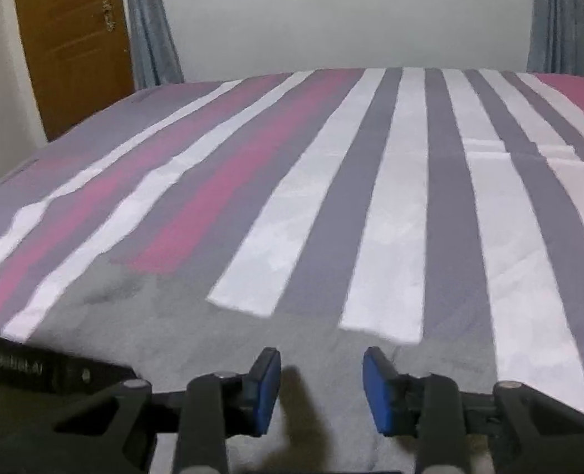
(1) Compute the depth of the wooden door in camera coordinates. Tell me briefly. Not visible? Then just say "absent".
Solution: Roughly 79.4 inches.
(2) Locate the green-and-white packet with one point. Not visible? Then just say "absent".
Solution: absent
